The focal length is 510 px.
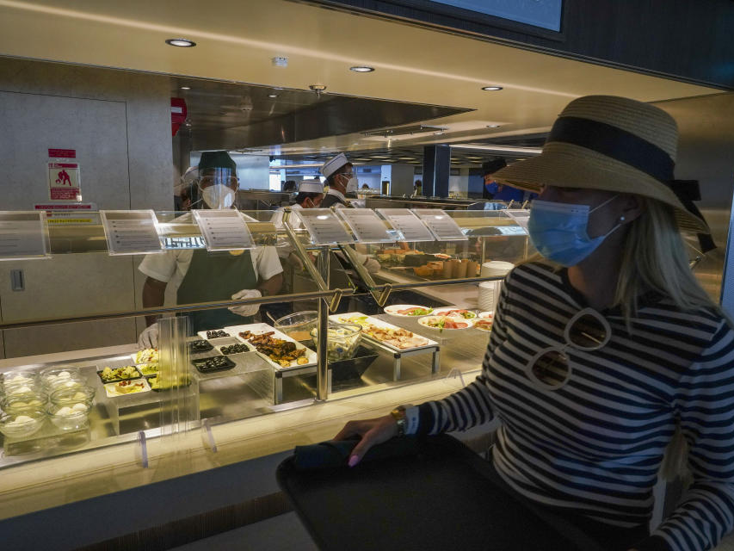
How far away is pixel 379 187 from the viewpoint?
94.0 feet

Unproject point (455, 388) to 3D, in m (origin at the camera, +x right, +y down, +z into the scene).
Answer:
(0.39, 0.49, 2.21)

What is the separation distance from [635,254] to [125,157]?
3842 mm

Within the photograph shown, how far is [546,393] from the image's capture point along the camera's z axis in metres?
1.16

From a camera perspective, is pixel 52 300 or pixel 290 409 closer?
pixel 52 300

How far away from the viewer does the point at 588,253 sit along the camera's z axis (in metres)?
1.15

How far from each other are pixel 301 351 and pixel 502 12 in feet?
4.64

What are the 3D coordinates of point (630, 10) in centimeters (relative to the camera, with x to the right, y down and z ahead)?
(99, -100, 192)

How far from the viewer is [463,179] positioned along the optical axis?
24.8 m

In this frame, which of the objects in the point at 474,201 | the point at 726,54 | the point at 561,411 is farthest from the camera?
the point at 474,201

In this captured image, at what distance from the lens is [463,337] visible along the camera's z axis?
98.6 inches

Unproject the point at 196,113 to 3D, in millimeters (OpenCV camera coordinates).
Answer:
(-2371, -2259, 7076)

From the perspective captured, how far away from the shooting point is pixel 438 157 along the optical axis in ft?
35.1

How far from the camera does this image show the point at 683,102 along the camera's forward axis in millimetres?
2553

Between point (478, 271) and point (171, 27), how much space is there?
5.64 feet

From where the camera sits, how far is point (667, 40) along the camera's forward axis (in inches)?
81.3

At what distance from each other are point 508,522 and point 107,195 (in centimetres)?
389

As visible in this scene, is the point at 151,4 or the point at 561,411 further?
the point at 151,4

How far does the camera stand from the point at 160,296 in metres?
2.06

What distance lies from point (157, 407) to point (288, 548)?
70 cm

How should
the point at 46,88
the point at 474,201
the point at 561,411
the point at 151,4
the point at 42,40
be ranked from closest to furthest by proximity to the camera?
the point at 561,411 → the point at 151,4 → the point at 42,40 → the point at 46,88 → the point at 474,201

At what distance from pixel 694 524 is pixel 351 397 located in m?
1.28
